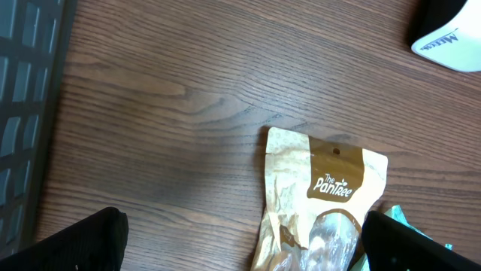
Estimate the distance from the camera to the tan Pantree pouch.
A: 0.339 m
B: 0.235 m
B

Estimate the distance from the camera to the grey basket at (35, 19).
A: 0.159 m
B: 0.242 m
A

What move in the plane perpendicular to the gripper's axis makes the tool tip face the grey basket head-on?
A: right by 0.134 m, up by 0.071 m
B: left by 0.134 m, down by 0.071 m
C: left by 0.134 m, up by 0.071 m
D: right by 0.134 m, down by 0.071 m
C

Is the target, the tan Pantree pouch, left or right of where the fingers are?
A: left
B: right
B

